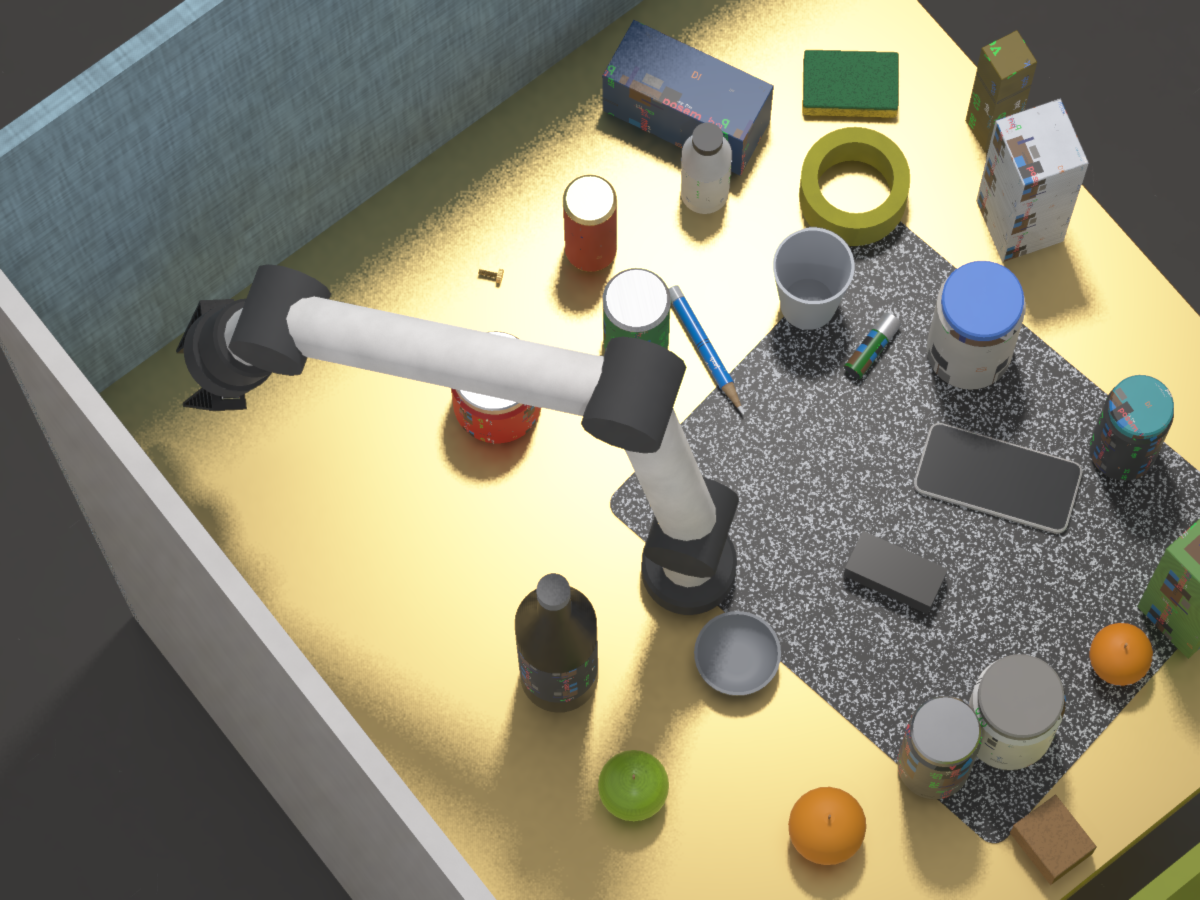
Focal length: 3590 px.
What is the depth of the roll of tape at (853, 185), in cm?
365.4
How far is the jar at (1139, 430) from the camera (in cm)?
337.9
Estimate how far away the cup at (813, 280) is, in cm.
369.8
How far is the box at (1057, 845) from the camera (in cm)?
338.2
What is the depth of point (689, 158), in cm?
351.0
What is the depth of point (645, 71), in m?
3.560
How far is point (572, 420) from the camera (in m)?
3.541
